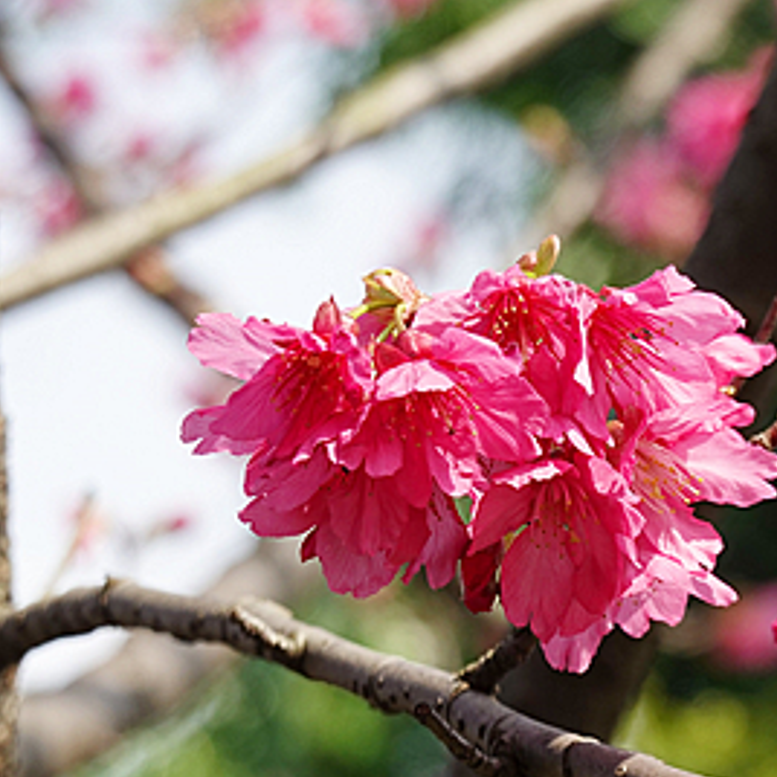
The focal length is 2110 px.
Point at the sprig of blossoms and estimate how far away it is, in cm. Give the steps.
Location: (503, 445)
Edges: (189, 416), (775, 468)
Apparent span = sqrt((775 - 189)^2 + (468 - 416)^2) = 588 px
Physical span ≈ 7.5 cm
Depth = focal length * physical span / apparent span = 2110 * 7.5 / 588 = 26.9 cm
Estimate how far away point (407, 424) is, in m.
0.269
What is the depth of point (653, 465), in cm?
27.2
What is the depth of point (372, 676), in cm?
28.0
